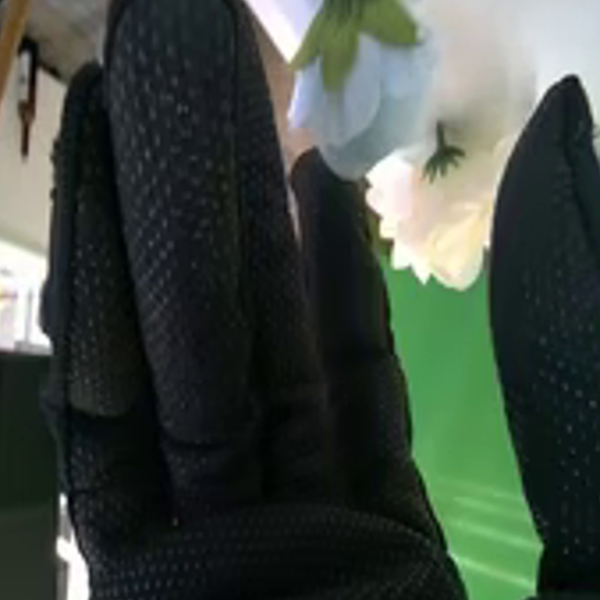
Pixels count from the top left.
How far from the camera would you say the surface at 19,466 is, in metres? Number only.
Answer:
0.635
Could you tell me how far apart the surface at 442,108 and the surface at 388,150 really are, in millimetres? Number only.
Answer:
79
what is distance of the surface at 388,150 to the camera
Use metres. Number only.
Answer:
0.123
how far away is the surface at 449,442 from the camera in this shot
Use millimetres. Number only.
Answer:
1206
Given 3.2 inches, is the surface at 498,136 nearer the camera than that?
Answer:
No.
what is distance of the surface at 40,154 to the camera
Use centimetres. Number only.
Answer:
200.2
